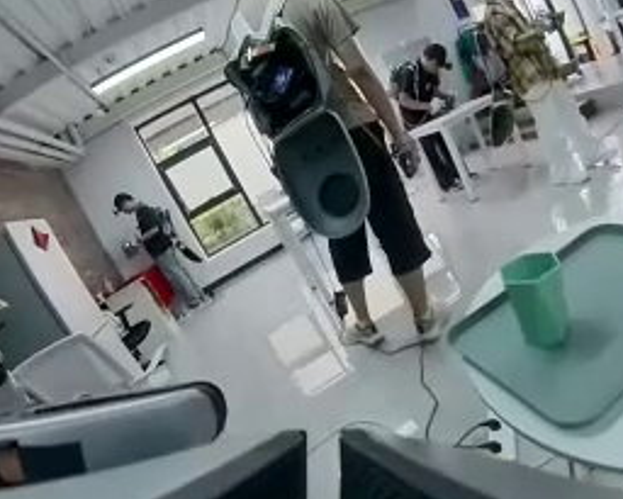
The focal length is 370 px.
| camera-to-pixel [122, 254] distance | 4.3 meters. |
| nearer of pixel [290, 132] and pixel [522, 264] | Pixel [522, 264]. |
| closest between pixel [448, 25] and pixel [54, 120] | Pixel [54, 120]. |
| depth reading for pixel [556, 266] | 0.3 meters. |
